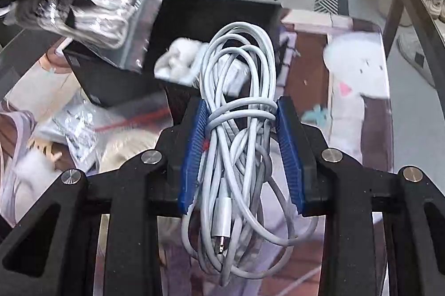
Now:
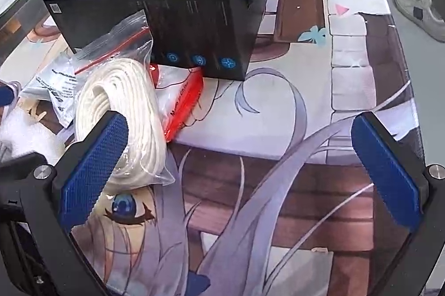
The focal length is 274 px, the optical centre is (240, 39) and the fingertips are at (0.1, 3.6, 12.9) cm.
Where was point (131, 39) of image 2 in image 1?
[153, 115]
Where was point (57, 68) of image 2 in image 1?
[72, 111]
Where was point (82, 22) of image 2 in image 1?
[102, 80]
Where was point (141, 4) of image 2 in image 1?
[165, 86]
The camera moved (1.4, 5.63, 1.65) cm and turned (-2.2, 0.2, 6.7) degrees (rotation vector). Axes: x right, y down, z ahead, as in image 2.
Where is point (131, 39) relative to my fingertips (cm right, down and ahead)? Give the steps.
In image 1: (153, 115)
Lens distortion: too large to triangulate
Depth: about 17.2 cm
Right of the camera: about -7.3 cm
Down from the camera: about 0.0 cm
Offset = (right, down, depth) - fingertips = (-7.3, 0.0, 17.2) - (0.1, 3.6, 12.9) = (-7.4, -3.6, 4.3) cm
If I closed now, would that point be between the fingertips? no
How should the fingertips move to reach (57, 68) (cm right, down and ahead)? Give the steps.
In image 1: (72, 111)
Lens distortion: too large to triangulate
Depth: about 22.4 cm
Right of the camera: about -18.1 cm
Down from the camera: about 2.9 cm
Offset = (right, down, depth) - fingertips = (-18.1, 2.9, 22.4) - (0.1, 3.6, 12.9) = (-18.2, -0.7, 9.5) cm
If I closed now, would that point be between the fingertips? no
